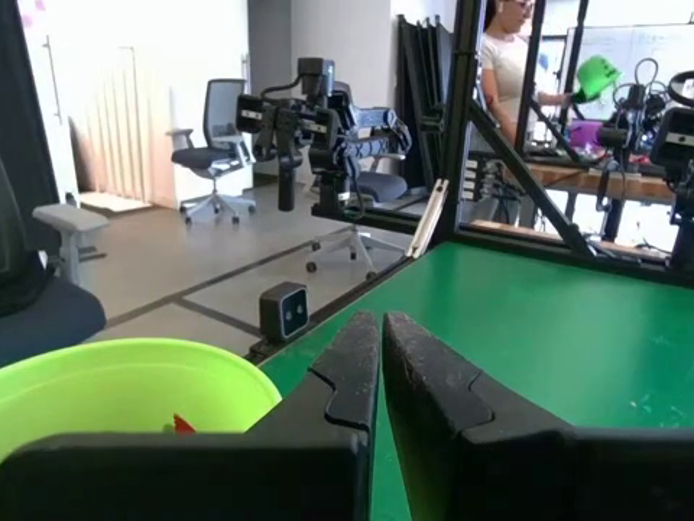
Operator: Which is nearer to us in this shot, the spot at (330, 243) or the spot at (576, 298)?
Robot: spot at (576, 298)
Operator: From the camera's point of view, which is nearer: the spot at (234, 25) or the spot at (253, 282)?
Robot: spot at (253, 282)
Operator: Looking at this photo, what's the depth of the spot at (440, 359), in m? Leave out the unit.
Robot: 0.08
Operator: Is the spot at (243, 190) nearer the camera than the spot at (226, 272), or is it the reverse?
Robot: spot at (226, 272)
